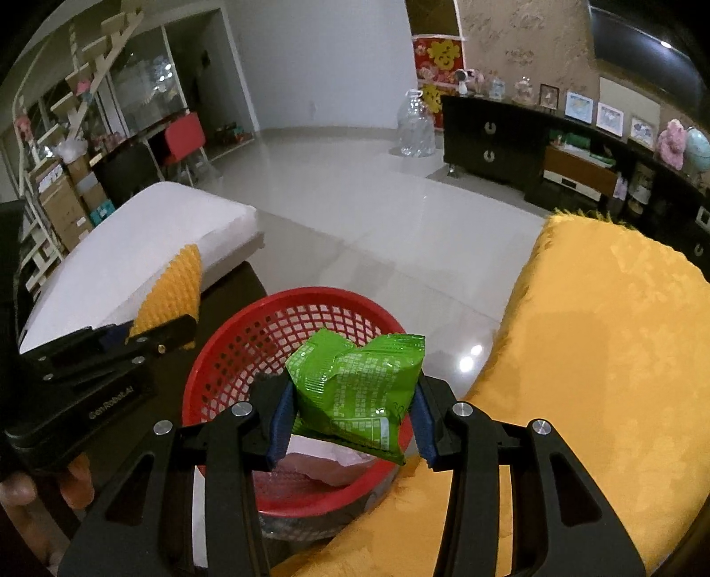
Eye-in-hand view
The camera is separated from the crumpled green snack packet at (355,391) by 9.1 centimeters.
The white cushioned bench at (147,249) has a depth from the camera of 38.6 centimeters.
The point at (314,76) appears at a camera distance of 186.7 centimeters.
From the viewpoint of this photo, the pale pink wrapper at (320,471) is 22.6 centimeters away.
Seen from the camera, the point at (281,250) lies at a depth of 105.8 centimeters.
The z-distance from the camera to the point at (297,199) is 136.0 centimeters.
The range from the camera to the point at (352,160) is 163.5 centimeters.
